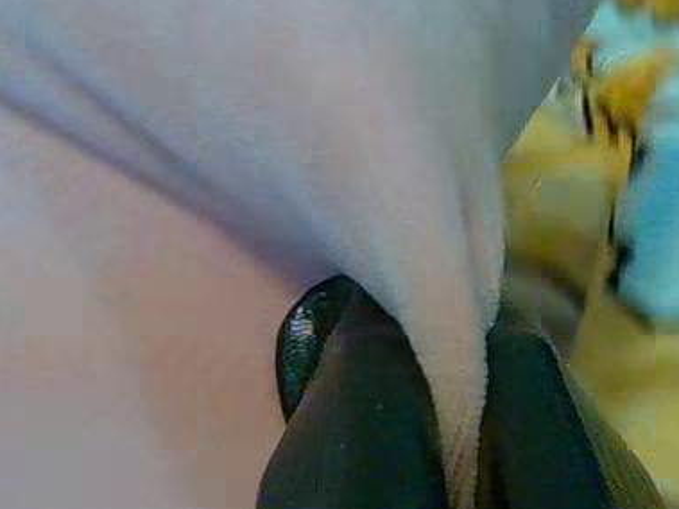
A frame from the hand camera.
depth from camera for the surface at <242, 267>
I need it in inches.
~4.0 inches
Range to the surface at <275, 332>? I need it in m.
~0.097 meters
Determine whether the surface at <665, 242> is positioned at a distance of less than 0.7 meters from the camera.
yes
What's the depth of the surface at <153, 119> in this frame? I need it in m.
~0.103 meters
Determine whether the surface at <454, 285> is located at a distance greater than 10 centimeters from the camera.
no
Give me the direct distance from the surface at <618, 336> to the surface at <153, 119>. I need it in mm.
~231 millimeters
